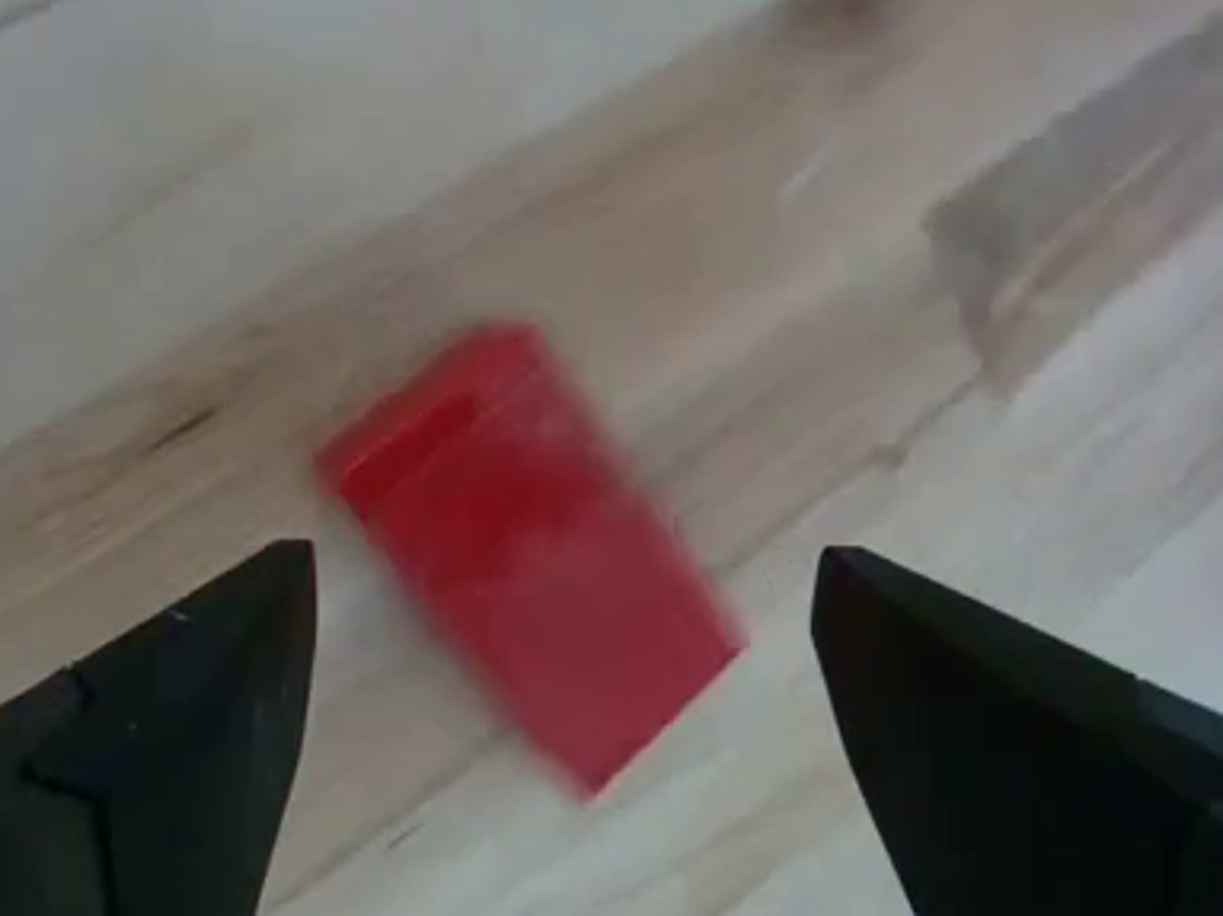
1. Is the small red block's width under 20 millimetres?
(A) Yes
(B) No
B
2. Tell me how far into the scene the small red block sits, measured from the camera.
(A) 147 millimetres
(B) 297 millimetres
A
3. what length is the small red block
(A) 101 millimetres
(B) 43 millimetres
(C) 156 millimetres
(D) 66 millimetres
D
